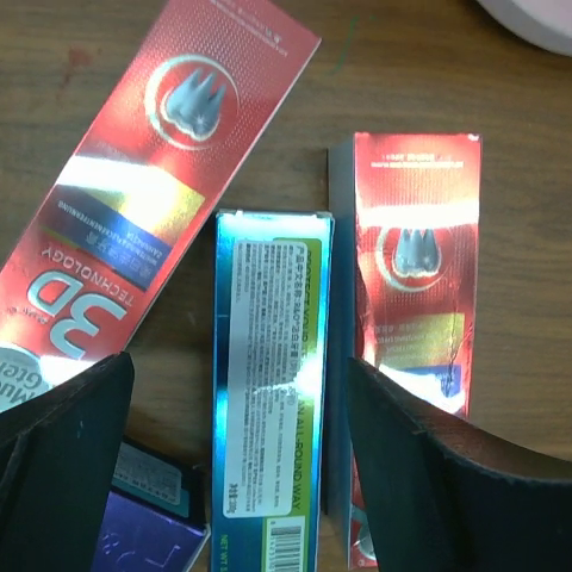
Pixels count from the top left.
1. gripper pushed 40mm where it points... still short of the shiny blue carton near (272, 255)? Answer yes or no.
yes
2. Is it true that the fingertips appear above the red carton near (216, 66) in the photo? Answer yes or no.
no
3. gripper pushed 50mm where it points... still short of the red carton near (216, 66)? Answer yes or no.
yes
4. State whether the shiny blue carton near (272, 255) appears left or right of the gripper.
right
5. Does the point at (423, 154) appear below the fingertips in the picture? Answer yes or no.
no
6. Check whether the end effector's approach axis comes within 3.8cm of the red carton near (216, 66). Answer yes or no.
no
